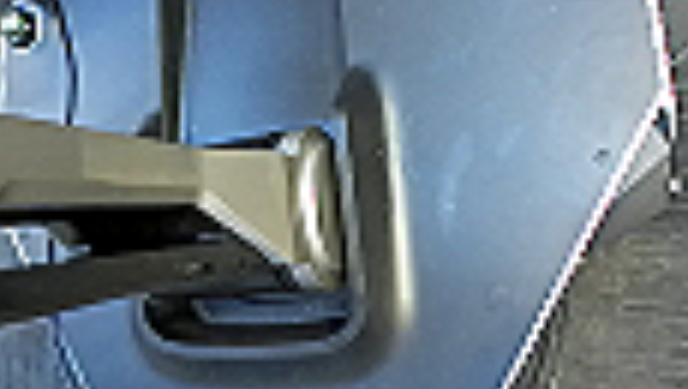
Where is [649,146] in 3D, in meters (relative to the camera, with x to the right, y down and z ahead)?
(0.214, -0.033, 0.378)

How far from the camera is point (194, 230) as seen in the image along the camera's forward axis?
0.309 m

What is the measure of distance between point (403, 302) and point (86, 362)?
13.06 inches

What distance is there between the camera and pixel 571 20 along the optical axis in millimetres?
392

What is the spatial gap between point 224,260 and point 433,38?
0.241 meters

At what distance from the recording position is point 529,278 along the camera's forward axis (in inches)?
15.21

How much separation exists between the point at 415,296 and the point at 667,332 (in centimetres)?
37.6

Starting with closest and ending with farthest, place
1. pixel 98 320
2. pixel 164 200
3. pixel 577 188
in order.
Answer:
1. pixel 164 200
2. pixel 577 188
3. pixel 98 320

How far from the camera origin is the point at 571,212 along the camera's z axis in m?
0.379

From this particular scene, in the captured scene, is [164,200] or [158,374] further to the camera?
[158,374]

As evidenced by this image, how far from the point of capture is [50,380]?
90.0cm

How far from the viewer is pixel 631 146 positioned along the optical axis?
370mm

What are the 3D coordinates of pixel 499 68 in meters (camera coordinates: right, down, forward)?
(0.117, -0.094, 0.403)

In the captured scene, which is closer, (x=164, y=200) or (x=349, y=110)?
(x=164, y=200)

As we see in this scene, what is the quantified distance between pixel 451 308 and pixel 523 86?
0.175 metres

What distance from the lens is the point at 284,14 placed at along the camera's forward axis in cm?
47.3

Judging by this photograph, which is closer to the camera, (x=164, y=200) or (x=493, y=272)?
(x=164, y=200)

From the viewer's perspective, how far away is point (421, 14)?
1.399ft

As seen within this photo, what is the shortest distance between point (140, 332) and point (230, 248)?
21.6cm

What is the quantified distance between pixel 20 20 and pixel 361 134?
41.1 centimetres

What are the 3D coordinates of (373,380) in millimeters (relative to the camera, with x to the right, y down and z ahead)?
(24, 149, 413)

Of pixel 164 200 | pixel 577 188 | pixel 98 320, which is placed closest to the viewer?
pixel 164 200

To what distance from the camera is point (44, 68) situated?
21.71 inches
